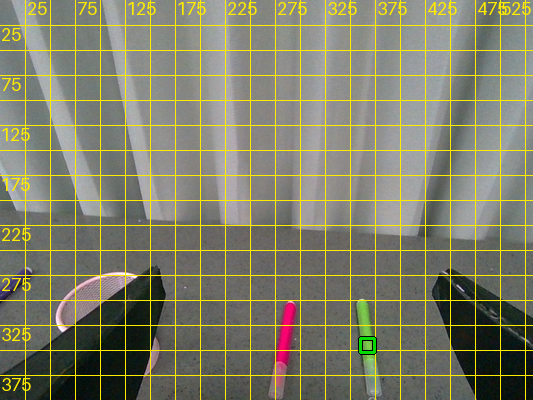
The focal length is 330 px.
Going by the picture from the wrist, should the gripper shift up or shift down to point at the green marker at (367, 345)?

Down.

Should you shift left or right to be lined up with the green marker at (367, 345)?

Pretty sure it's right.

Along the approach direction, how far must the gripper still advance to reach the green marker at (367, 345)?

Around 18.7 cm forward.

